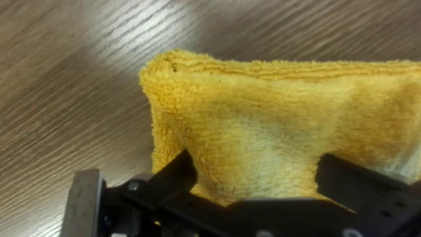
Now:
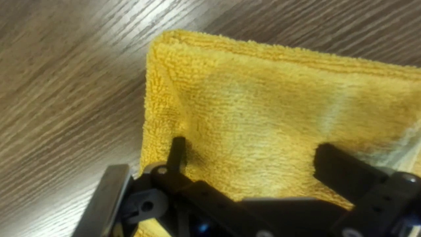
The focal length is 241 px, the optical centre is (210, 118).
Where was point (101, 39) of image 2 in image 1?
out of view
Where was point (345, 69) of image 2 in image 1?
moved
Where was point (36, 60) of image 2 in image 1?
out of view
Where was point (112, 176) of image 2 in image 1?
on the gripper
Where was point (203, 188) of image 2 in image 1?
on the gripper
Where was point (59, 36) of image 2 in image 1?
out of view
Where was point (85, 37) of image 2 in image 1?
out of view
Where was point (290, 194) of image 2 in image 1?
out of view
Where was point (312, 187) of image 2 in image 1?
out of view
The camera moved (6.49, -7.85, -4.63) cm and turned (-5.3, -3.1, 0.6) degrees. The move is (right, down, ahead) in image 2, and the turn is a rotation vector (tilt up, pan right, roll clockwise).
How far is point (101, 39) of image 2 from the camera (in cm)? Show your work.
Same point in image 1: out of view, so can't triangulate
Estimated depth: about 16.2 cm
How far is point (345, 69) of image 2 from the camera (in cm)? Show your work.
Same point in image 1: it moved, so can't triangulate
Estimated depth: about 13.3 cm
